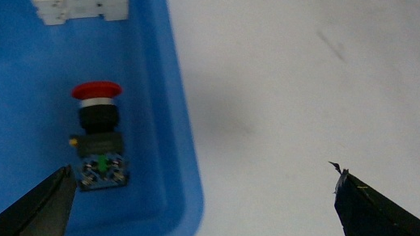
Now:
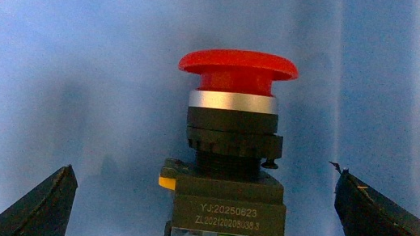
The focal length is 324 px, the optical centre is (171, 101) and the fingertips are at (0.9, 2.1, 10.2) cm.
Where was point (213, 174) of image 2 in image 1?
[92, 133]
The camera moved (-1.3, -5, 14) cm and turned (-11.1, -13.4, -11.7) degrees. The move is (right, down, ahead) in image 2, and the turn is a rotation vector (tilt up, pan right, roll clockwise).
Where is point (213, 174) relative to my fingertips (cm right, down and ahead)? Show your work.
In image 1: (92, 133)
Lens distortion: small
With the camera's turn undone = (92, 133) rotated by (11.1, 13.4, 11.7) degrees = (171, 62)
Disparity in y = 62 - 174 = -112 px
Pixels from centre = 62 - 101 = -39 px
Depth = (focal length * move down - pixels from centre * move ahead) / disparity = (324 * (-5) - (-39) * 14) / (-112) = (-1620 - (-546)) / (-112) = -1074 / (-112) = 9.6 cm
Right of the camera = (x - centre x) * depth / focal length = (213 - 171) * 9.6 / 324 = 1.2 cm
Down from the camera = (y - centre y) * depth / focal length = (174 - 101) * 9.6 / 324 = 2.2 cm
From the fingertips = (right, down, depth) - fingertips = (1.2, 2.2, 9.6) - (0.9, 2.1, 10.2) = (0.3, 0.1, -0.6) cm
Between the fingers? yes
